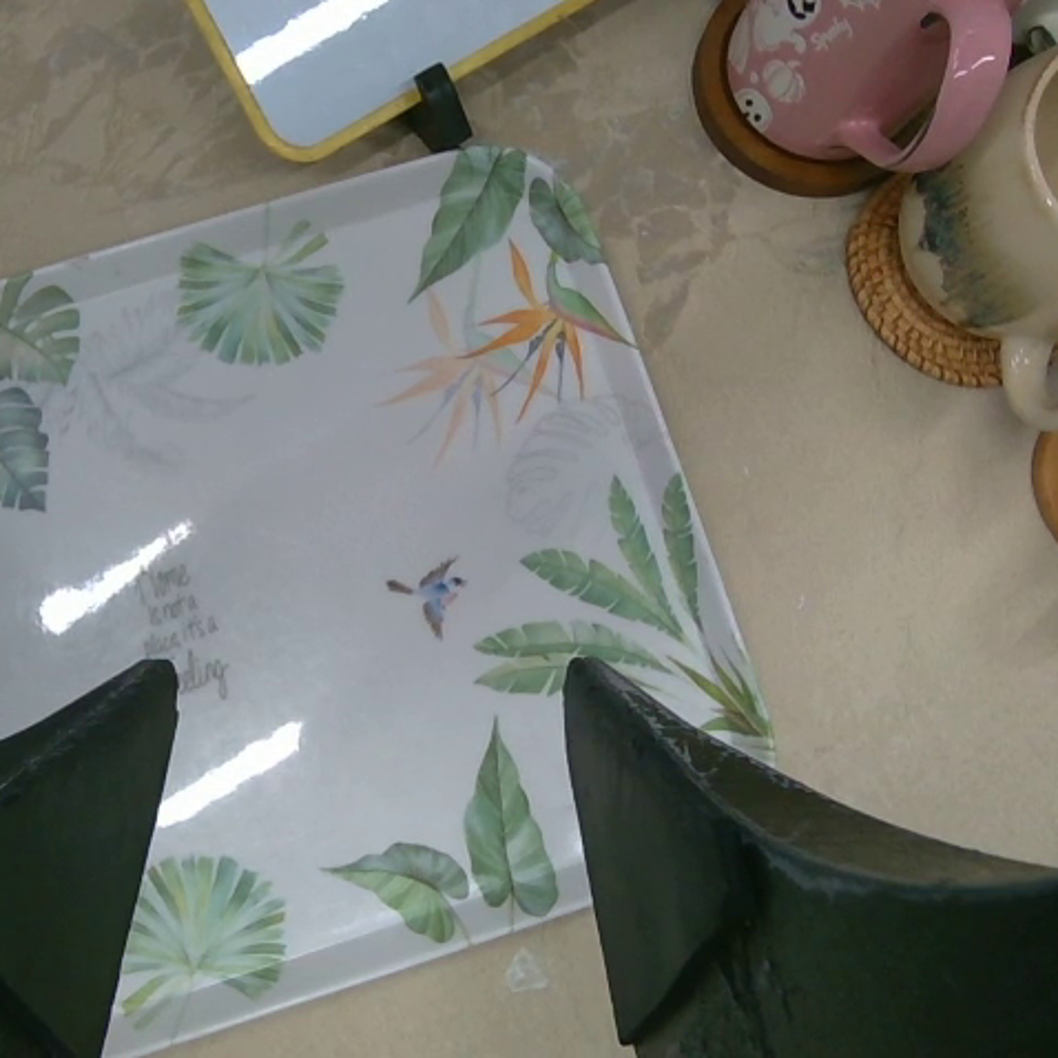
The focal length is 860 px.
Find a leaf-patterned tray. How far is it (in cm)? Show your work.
Position in the image: (319, 439)
Opposite edges: (75, 260), (302, 1001)
Apparent size = √((302 - 75)² + (1001 - 260)²) = 775 px
True size ≈ 31.1 cm
Distance from the camera = focal length · true size / apparent size = 860 · 31.1 / 775 = 34.5 cm
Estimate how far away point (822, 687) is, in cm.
35.4
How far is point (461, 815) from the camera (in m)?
0.341
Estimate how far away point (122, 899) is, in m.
0.120
